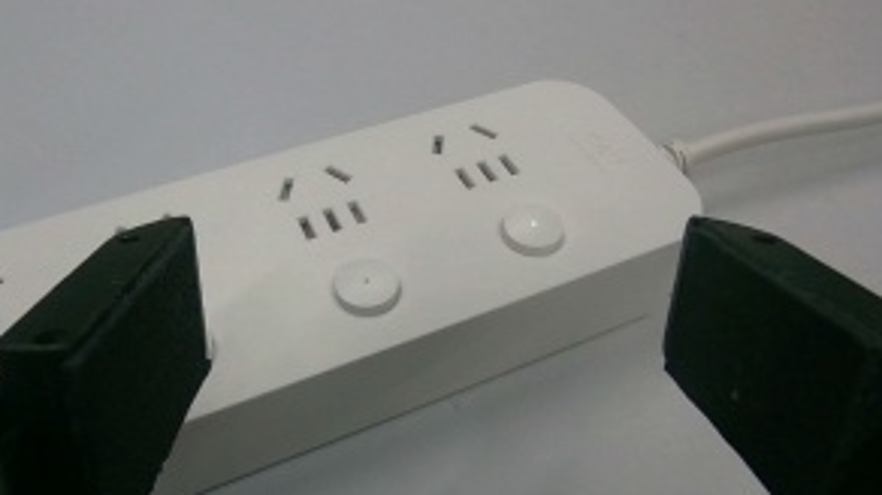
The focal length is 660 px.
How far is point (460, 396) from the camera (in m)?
0.163
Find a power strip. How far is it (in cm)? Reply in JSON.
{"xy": [427, 249], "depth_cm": 15.3}
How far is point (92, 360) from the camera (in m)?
0.073
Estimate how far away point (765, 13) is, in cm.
27.1
